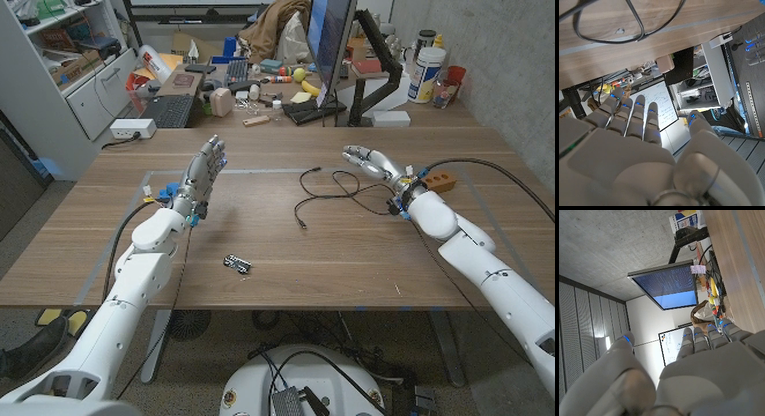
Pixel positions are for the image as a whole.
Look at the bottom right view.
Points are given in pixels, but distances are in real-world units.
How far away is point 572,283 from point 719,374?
2181mm

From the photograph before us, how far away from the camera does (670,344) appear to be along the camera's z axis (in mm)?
2188

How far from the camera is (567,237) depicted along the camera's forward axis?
50.46 inches

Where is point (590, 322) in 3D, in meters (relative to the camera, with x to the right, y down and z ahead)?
(-0.994, 0.136, 1.915)

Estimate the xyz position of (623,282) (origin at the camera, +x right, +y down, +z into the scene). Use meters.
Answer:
(-0.592, -0.437, 2.144)

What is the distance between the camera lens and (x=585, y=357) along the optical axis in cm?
169.0

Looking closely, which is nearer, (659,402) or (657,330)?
(659,402)

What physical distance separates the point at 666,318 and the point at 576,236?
167.7 centimetres

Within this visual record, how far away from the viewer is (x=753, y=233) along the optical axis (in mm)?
224

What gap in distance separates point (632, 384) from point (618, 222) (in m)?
1.44

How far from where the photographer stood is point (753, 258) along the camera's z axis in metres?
0.24

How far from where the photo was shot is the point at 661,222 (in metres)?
1.27

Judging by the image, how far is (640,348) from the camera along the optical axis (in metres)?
2.57

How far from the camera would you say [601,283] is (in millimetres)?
2056

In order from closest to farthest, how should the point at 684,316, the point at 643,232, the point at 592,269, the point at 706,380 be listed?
the point at 706,380 → the point at 643,232 → the point at 592,269 → the point at 684,316

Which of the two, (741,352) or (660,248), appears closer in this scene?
(741,352)

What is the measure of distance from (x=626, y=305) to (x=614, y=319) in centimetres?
51.8

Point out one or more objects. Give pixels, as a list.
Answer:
- lit monitor (666, 284)
